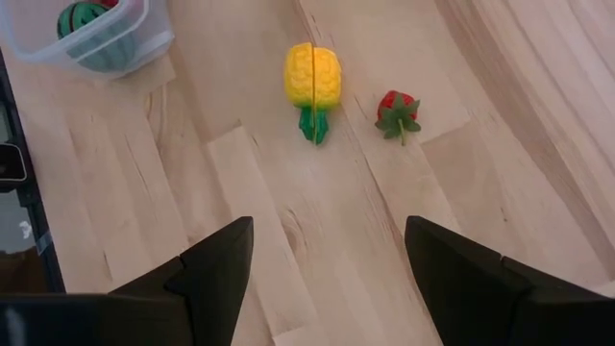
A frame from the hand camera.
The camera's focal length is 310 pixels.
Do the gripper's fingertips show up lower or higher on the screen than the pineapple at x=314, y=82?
Lower.
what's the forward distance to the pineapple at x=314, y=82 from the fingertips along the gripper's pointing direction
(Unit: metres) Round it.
About 0.16 metres.
